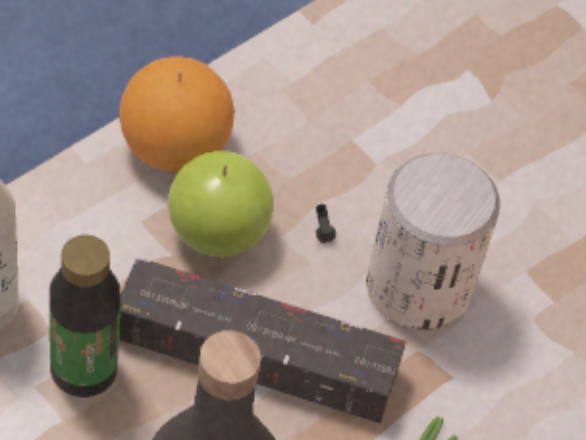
**Question:** What's the distance from my viewpoint to the can at (432, 240) (metres)? Reply in plain English.
**Answer:** Depth: 1.23 metres.

**Question:** The can at (432, 240) and the box at (280, 329): distance (metres)? Reply in plain English.
**Answer:** approx 0.12 metres

**Question:** Range to the box at (280, 329) (metres)? Reply in plain English.
**Answer:** It's about 1.26 metres away.

**Question:** The spot at (463, 103) — depth (metres)? Reply in plain English.
**Answer:** 1.44 metres or so.

